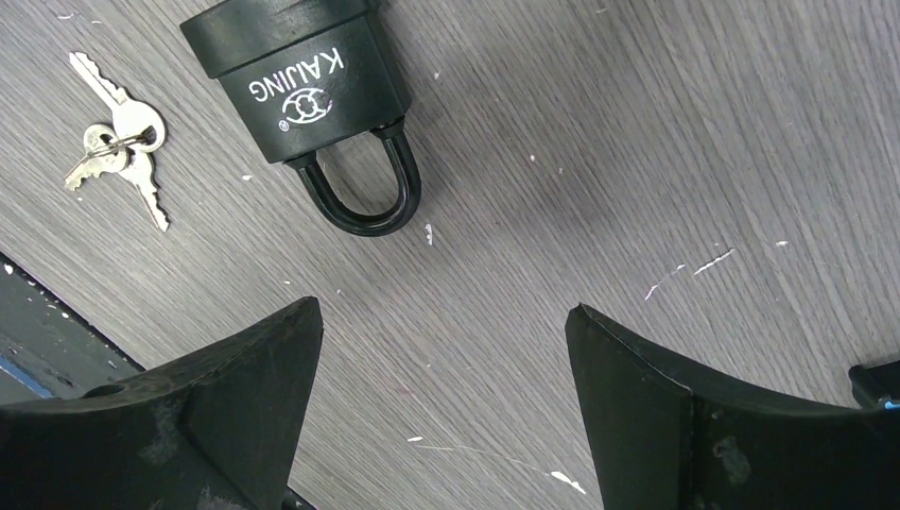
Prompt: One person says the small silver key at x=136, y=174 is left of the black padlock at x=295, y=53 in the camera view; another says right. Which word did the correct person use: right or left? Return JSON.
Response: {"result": "left"}

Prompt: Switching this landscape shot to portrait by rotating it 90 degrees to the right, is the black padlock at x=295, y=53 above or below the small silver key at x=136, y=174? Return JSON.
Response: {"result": "below"}

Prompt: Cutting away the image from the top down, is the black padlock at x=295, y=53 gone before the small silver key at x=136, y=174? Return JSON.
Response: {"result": "yes"}

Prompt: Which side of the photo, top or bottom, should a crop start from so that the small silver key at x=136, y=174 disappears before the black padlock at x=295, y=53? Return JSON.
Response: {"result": "bottom"}

